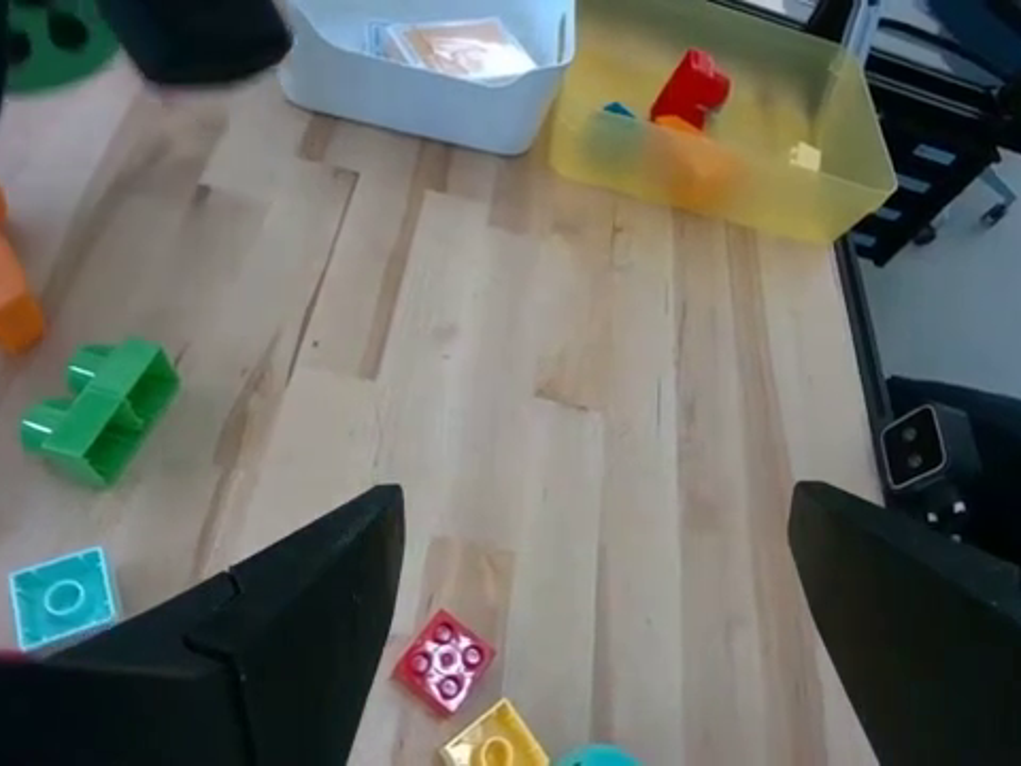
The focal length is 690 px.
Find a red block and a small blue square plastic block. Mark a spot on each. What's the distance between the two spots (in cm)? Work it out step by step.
Red block: pixel (443, 662), depth: about 29.6 cm
Small blue square plastic block: pixel (64, 603), depth: about 26.7 cm
Offset in the image plane: about 14.8 cm
Depth offset = 29.6 - 26.7 = 2.9 cm
Distance = sqrt(offset in the image plane^2 + depth offset^2) = sqrt(14.8^2 + 2.9^2) = 15.1 cm
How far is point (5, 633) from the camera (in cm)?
27.4
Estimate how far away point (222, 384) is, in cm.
35.2
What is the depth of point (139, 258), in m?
0.377
